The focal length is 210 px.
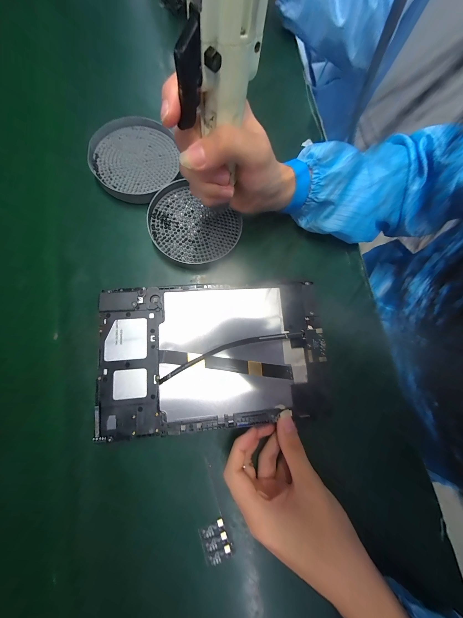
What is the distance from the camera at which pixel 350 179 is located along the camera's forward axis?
232 millimetres

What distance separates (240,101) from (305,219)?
6.13 inches

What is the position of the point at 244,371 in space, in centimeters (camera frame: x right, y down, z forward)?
(1.5, 6.8, 22.8)

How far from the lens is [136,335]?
22.3 centimetres

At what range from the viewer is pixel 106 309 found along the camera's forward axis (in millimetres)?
221

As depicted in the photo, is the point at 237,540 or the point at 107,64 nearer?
the point at 237,540

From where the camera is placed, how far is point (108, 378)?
0.212 meters

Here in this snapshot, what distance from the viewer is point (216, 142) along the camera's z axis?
151 millimetres

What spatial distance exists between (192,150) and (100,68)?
0.521 m

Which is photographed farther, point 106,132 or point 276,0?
point 276,0

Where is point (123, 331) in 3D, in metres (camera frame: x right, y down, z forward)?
(-0.115, 0.023, 0.223)

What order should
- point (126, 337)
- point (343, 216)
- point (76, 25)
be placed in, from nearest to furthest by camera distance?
point (126, 337)
point (343, 216)
point (76, 25)

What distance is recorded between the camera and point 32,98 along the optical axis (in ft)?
1.459

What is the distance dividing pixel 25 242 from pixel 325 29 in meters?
0.537

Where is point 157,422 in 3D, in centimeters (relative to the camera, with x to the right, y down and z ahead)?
(-7.3, 11.3, 20.8)

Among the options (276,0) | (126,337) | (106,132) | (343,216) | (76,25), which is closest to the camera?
(126,337)

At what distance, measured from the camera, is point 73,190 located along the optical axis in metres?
0.280

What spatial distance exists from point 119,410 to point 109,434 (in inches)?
0.87

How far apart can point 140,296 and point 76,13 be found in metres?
0.562

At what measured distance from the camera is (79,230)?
272 millimetres

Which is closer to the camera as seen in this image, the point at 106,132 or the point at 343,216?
the point at 343,216

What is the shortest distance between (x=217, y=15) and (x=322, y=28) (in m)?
0.384

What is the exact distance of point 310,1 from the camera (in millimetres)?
302
